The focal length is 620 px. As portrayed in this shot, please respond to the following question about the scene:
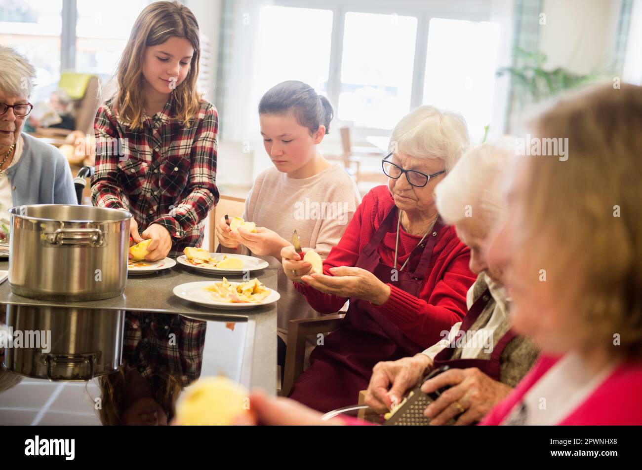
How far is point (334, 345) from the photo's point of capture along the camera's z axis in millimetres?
1813

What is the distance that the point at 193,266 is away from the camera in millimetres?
1810

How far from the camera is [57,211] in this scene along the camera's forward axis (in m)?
1.54

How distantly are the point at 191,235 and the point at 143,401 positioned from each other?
4.50ft

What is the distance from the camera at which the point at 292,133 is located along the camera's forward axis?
2234 mm

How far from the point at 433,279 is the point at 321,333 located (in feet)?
1.27

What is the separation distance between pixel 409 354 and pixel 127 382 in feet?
3.16

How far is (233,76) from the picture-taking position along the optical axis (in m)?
7.66

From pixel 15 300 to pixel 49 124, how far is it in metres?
5.78

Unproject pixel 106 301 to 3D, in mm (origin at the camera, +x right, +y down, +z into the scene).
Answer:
(-492, 152, 1417)

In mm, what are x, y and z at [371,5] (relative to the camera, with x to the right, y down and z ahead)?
(641, -2939, 7887)

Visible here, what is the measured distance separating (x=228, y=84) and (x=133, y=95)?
5815mm

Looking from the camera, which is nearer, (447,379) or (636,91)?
(636,91)

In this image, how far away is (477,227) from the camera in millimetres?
1167

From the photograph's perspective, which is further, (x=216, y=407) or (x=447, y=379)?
(x=447, y=379)

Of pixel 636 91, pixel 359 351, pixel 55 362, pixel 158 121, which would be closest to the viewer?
pixel 636 91

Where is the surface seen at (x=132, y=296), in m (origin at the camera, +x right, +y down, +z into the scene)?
(-0.45, 0.15, 1.48)

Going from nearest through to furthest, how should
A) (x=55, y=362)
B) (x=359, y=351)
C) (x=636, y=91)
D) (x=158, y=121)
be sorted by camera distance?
(x=636, y=91)
(x=55, y=362)
(x=359, y=351)
(x=158, y=121)

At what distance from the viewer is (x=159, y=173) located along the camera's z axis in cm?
213

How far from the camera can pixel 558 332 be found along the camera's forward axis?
60 cm

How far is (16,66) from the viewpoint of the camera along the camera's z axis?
77.6 inches

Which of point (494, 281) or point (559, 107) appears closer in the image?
point (559, 107)

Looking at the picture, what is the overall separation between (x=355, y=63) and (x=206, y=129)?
6.23m
